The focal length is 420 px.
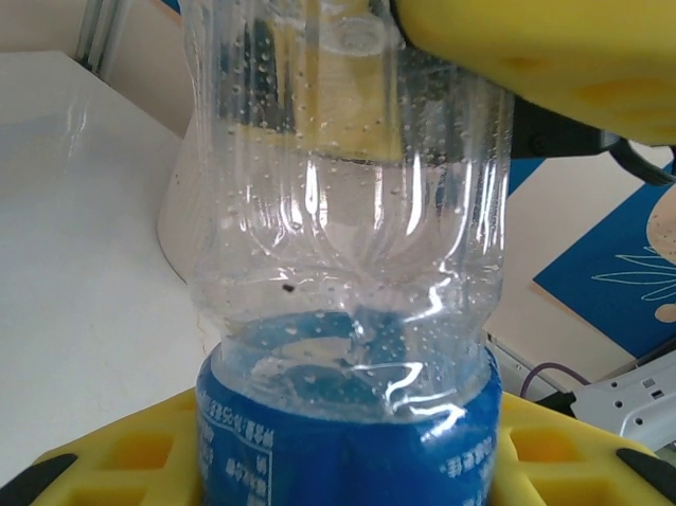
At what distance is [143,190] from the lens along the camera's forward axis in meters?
0.494

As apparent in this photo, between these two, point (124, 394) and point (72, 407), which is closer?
point (72, 407)

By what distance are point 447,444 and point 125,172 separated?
1.759ft

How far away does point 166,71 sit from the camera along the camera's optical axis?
0.651 meters

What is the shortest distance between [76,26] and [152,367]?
0.555 meters

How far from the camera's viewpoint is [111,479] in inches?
2.29

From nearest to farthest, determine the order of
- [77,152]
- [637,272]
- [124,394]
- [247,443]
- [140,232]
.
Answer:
1. [247,443]
2. [124,394]
3. [140,232]
4. [77,152]
5. [637,272]

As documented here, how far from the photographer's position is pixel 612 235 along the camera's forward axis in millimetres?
601

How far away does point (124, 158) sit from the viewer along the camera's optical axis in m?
0.515

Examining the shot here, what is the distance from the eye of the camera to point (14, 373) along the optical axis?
28.9 centimetres

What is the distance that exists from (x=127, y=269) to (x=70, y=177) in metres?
0.134

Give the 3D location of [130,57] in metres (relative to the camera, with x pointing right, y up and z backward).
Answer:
(-0.329, 0.310, -0.655)

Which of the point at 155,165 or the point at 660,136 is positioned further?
the point at 155,165

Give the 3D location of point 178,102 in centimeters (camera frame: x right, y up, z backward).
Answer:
(-25.8, 24.4, -67.0)

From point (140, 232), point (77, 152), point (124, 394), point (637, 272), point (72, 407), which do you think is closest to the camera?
point (72, 407)

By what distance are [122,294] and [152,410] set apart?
0.343 meters

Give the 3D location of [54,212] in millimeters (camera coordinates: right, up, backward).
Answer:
(-275, 40, -401)

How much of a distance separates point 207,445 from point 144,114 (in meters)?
0.655

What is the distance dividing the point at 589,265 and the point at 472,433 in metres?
0.683

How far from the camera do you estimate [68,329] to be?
1.084ft

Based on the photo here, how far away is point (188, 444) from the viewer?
67 mm

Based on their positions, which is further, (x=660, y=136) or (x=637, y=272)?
(x=637, y=272)

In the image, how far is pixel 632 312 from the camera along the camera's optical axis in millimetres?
647
